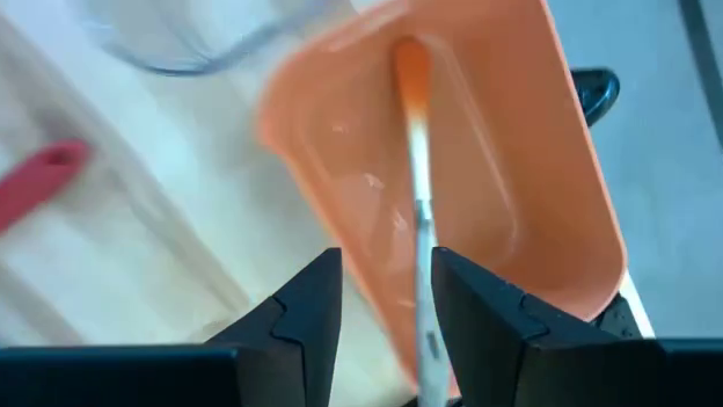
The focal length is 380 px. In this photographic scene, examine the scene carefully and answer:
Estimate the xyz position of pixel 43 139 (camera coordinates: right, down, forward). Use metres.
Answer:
(-0.186, -0.037, 0.216)

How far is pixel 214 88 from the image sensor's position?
22.8cm

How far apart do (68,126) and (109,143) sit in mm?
23

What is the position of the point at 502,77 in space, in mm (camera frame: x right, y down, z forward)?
(84, -76, 226)

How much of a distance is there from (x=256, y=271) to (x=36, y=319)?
0.460 ft

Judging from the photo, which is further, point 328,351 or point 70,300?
point 70,300

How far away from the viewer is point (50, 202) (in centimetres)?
22.4

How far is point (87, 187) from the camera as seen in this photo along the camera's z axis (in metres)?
0.226

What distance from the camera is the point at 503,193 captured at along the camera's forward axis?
0.279 metres

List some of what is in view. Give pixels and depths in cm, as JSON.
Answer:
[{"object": "slim utensil", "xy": [418, 171], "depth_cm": 22.2}]

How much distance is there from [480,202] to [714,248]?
66.23 inches

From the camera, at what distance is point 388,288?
0.914 feet

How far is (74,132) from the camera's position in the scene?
0.218 metres

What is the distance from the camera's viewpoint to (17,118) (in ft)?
0.693

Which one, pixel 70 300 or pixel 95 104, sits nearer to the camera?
pixel 95 104

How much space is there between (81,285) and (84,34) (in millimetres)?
153

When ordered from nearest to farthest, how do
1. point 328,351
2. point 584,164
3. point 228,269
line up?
1. point 328,351
2. point 584,164
3. point 228,269

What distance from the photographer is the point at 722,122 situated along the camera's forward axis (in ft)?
4.304
